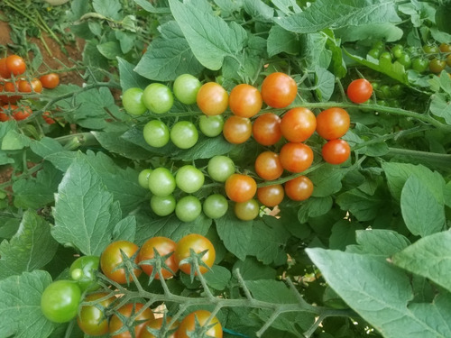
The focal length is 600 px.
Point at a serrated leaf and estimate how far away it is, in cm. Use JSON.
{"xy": [421, 208], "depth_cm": 41.6}
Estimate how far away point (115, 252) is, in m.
0.404
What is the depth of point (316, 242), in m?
0.580
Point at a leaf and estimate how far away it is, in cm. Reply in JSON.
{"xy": [84, 210], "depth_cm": 42.9}
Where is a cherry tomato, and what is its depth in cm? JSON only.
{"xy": [117, 260], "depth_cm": 40.2}
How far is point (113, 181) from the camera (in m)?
0.515
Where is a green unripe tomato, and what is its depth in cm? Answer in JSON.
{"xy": [158, 98], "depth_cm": 46.3}
